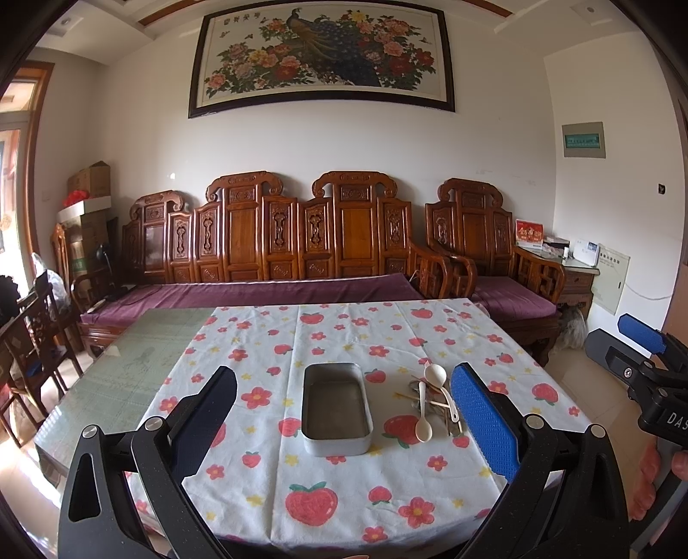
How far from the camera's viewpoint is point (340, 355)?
679mm

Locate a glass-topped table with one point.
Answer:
(142, 366)

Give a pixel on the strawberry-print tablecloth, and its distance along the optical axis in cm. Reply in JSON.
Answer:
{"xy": [344, 486], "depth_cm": 33.7}

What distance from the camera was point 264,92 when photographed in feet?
4.167

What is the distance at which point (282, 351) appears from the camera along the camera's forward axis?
693 mm

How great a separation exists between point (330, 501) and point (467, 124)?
203.3cm

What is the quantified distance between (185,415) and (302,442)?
421mm

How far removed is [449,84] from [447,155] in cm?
54.9

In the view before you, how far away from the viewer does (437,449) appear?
396 millimetres

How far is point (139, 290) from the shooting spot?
1.377 m

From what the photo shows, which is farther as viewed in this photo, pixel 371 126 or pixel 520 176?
pixel 520 176

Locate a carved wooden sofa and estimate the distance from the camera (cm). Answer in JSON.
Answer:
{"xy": [275, 267], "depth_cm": 156.7}

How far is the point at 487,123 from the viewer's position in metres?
1.397

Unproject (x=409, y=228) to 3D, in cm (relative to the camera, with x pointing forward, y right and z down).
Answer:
(157.1, 40.7, -39.6)

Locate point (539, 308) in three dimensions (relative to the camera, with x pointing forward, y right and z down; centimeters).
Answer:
(110.8, 102.4, 8.1)

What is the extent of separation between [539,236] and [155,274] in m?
2.806

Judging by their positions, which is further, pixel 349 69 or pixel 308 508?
pixel 349 69

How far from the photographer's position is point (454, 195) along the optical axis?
61.00 inches

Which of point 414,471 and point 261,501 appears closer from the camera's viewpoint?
point 261,501

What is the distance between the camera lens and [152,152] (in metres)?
1.330

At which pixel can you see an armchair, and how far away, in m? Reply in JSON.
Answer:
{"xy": [495, 267], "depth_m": 1.617}

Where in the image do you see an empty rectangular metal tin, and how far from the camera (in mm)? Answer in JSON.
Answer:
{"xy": [336, 409], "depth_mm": 504}
